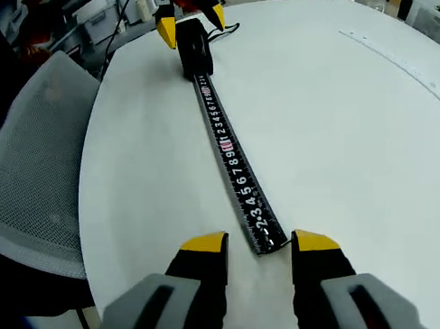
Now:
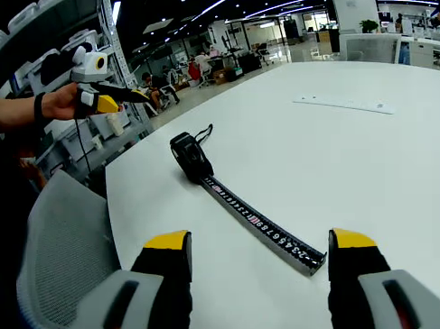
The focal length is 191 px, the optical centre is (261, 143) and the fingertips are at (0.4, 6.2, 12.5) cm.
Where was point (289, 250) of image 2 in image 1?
[248, 208]
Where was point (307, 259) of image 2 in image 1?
[265, 233]
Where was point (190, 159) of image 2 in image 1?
[189, 47]
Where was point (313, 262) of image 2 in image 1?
[269, 242]
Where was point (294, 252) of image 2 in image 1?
[253, 216]
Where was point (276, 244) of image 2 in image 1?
[235, 193]
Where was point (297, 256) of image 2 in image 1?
[253, 224]
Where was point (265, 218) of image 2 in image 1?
[240, 149]
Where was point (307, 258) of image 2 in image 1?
[265, 231]
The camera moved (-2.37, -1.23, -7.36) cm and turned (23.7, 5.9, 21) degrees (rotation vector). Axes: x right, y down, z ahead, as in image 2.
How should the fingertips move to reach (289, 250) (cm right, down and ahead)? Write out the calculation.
Match in image 1: (248, 208)
Lens distortion: too large to triangulate
Estimated depth ≈ 17.9 cm
Right of the camera ≈ 2.9 cm
Down from the camera ≈ 11.4 cm
From the fingertips = (right, down, depth) - fingertips = (2.9, 11.4, 17.9) - (0.4, 6.2, 12.5) = (2.5, 5.2, 5.4) cm
Between the fingers? no
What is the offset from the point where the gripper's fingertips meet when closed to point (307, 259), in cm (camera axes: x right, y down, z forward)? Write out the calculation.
Match in image 1: (265, 233)
Lens distortion: too large to triangulate
Estimated depth ≈ 16.2 cm
Right of the camera ≈ 4.6 cm
Down from the camera ≈ 11.6 cm
From the fingertips = (right, down, depth) - fingertips = (4.6, 11.6, 16.2) - (0.4, 6.2, 12.5) = (4.2, 5.4, 3.7) cm
Between the fingers? no
